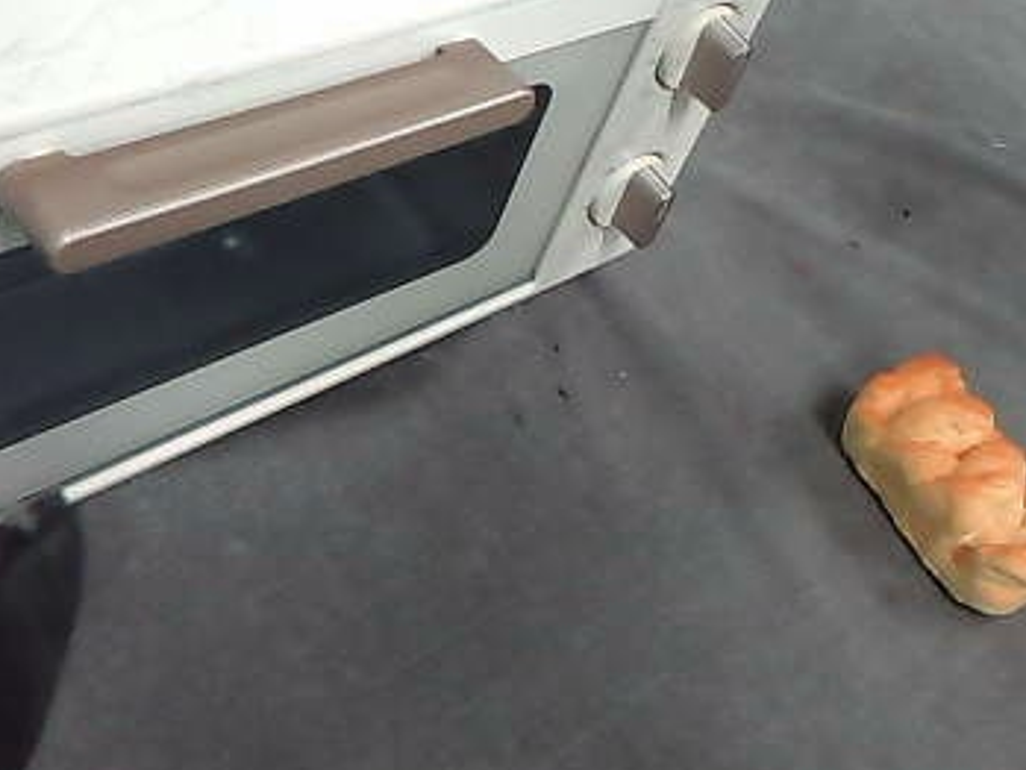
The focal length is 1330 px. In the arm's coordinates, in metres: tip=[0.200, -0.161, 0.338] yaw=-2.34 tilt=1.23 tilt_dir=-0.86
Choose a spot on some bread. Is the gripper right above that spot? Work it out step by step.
Bread: at (962, 483)
Spot straight below the gripper: below the image
Gap right in the image ≈ 0.221 m
Gap up in the image ≈ 0.246 m
Image right, in the arm's axes = (cos(yaw), sin(yaw)) = (cos(-2.34), sin(-2.34)) = (-0.696, -0.718)
Image up, in the arm's axes = (-sin(yaw), cos(yaw)) = (0.718, -0.696)
Move = gap right * image right + gap up * image up = 0.221 * (-0.696, -0.718) + 0.246 * (0.718, -0.696) = (0.023, -0.330) m
New position = tip + move = (0.200, -0.161) + (0.023, -0.330) = (0.223, -0.491) m
Distance to move = sqrt(0.023^2 + (-0.330)^2) = 0.331 m
Lined up (within 0.02 m)? 0.331 >= 0.02, so no
